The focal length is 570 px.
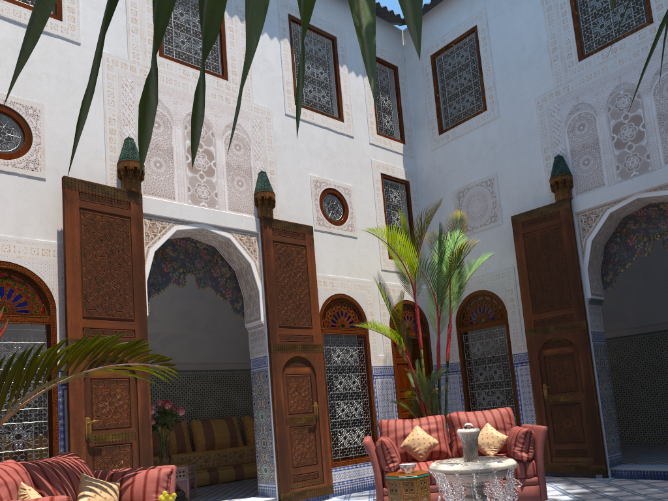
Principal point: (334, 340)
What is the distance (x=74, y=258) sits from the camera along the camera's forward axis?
3891 millimetres

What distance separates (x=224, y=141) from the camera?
497 centimetres

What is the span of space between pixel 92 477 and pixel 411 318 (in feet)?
13.2

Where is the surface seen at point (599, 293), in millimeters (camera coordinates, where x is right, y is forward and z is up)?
(2443, 5252, 437)

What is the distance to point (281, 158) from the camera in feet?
17.6

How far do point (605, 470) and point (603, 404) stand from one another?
571 mm

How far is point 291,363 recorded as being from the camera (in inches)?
198

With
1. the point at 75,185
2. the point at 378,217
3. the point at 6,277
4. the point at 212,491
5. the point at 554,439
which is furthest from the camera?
the point at 378,217

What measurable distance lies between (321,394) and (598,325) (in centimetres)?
260

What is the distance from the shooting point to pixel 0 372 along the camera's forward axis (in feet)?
18.5

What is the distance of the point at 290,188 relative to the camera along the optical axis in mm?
5394

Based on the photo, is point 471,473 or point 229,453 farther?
point 229,453

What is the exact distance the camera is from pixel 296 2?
5.80m

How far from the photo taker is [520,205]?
5.67 metres

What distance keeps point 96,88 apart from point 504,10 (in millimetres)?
4140

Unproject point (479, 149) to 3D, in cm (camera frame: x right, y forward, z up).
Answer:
(154, 605, 203)

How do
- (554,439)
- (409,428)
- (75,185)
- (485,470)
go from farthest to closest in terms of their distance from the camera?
(554,439), (409,428), (75,185), (485,470)

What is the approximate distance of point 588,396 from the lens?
504cm

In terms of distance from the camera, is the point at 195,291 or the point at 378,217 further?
the point at 195,291

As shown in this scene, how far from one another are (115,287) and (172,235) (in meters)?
0.82

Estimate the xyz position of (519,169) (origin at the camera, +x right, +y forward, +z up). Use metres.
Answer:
(1.85, 5.69, 1.70)

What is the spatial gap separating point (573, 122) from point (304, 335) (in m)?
3.16

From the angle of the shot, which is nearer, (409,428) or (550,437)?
(409,428)
